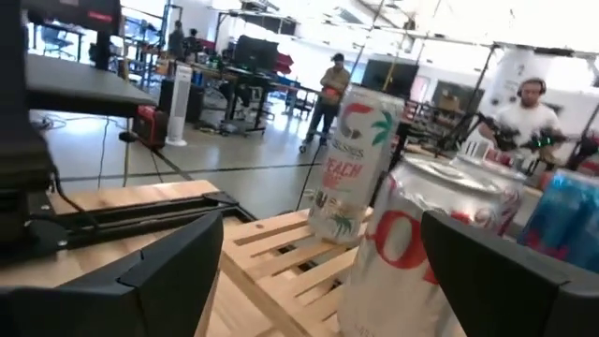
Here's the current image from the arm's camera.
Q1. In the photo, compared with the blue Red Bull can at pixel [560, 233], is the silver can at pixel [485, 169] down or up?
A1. up

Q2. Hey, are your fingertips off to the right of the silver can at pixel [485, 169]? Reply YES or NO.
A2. NO

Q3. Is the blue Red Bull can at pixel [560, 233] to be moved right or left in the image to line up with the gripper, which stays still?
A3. left

